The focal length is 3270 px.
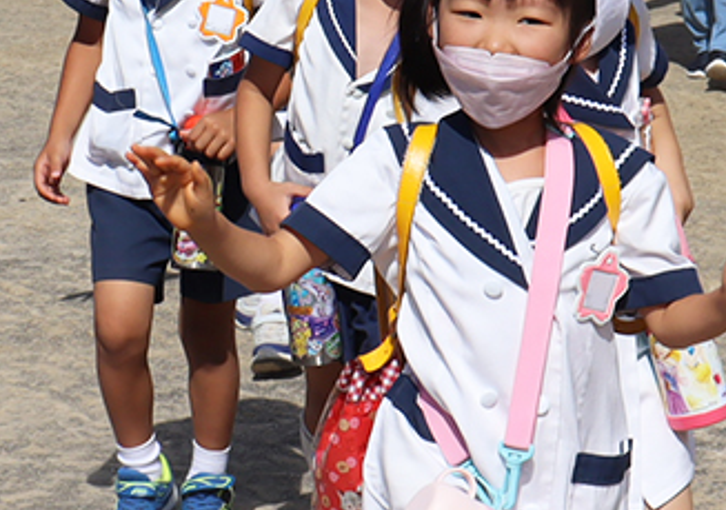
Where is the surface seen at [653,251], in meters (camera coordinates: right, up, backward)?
(0.43, 0.00, -4.79)

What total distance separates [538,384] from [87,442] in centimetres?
392

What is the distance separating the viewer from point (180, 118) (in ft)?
22.9

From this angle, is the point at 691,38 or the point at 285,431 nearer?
the point at 285,431

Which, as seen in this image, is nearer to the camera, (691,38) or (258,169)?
(258,169)

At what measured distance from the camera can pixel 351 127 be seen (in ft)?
20.8

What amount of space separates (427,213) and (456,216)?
5 centimetres

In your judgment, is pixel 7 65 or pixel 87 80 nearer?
pixel 87 80

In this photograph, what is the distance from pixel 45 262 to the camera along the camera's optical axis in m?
10.9

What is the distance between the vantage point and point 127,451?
7304 mm

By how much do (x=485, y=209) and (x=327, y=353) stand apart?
2339 millimetres

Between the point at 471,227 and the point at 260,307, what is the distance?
4.98 m

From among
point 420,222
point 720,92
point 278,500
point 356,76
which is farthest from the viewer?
point 720,92

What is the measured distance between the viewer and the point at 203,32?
699 cm

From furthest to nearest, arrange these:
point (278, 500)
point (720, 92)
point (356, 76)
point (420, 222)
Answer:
1. point (720, 92)
2. point (278, 500)
3. point (356, 76)
4. point (420, 222)

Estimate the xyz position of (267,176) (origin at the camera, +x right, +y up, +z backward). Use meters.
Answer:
(-0.19, 0.15, -6.38)

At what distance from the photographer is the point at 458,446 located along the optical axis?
15.2 feet

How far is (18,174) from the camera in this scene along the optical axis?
42.4ft

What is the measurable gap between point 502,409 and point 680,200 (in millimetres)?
1540

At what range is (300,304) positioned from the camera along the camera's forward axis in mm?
6942

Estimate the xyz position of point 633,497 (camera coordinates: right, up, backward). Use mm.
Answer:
(453, -407, -5455)

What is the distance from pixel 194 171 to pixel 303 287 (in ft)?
8.26

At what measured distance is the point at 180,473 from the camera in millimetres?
8059
